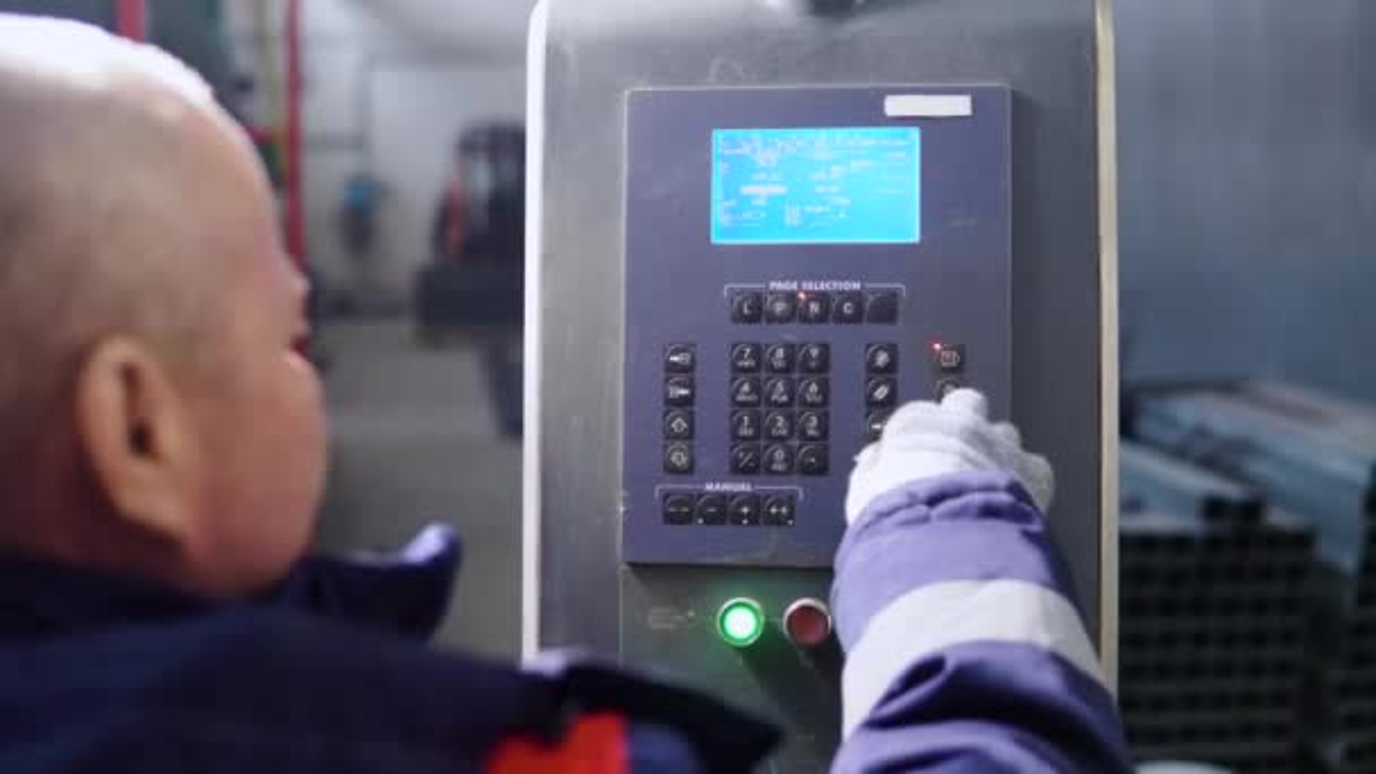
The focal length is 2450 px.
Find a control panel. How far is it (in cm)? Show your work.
Position in the image: (797, 304)
Opposite edges: (671, 562), (906, 87)
Span in the image = sqrt((906 - 671)**2 + (562 - 87)**2) = 530 px
Real span ~ 32.5 cm
Depth = focal length * real span / span in the image = 2450 * 32.5 / 530 = 150.2 cm
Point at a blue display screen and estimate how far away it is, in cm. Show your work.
Position in the image: (815, 186)
Opposite edges: (714, 188), (919, 184)
Span in the image = sqrt((919 - 714)**2 + (188 - 184)**2) = 205 px
Real span ~ 12.6 cm
Depth = focal length * real span / span in the image = 2450 * 12.6 / 205 = 150.6 cm
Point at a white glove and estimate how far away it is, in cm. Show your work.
Position in the image: (944, 451)
Opposite edges: (856, 458), (1044, 458)
Span in the image = 1044 - 856 = 188 px
Real span ~ 10.9 cm
Depth = focal length * real span / span in the image = 2450 * 10.9 / 188 = 142.0 cm
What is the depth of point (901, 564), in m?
1.322
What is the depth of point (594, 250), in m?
1.520
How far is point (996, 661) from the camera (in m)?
1.240
